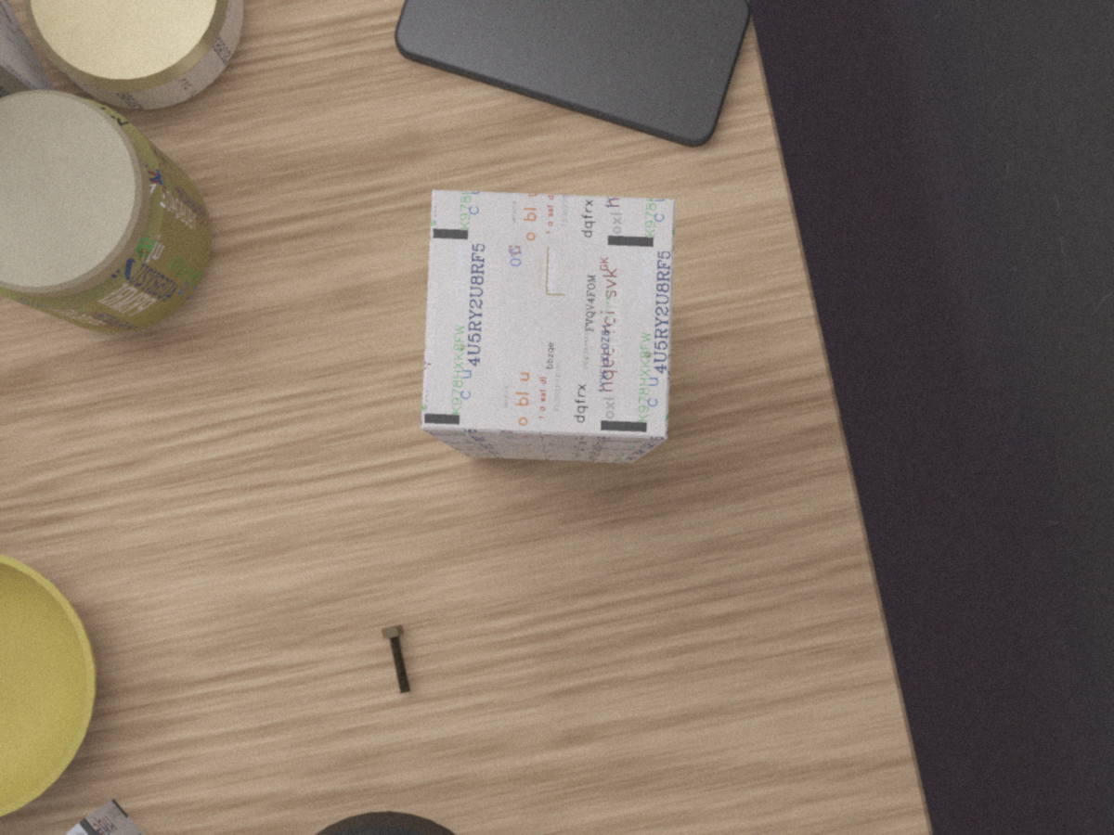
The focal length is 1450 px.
From the look of it, the jar at [94, 216] is 52 cm from the camera.
distance from the jar at [94, 216] to the box at [549, 325] is roughly 20 cm
The z-distance from the camera to the spot at pixel [81, 730] is 58 cm.
The distance from the camera to the spot at pixel [549, 90] comes out to 62 cm.
The camera's distance to the spot at pixel [187, 196] is greater than its distance to the box at [549, 325] by 17 cm.
The bolt at [397, 655] has a depth from the camera of 60 cm.
Looking through the camera, the spot at pixel [614, 809] is about 60 cm away.
